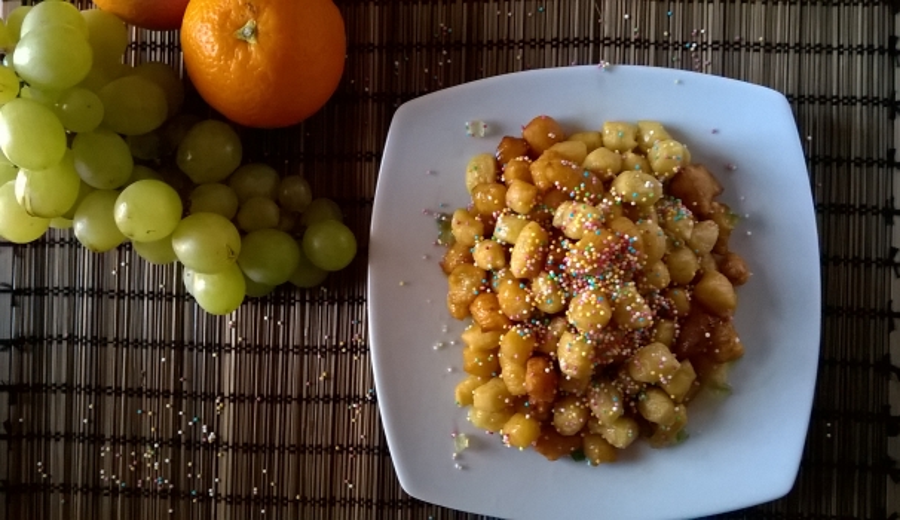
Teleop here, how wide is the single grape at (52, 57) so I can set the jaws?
Roughly 22 millimeters.
